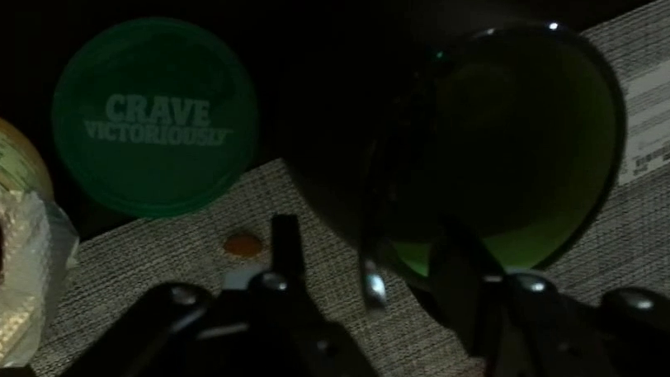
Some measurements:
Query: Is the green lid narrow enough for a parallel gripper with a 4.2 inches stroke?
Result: yes
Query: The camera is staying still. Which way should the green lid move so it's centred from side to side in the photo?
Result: right
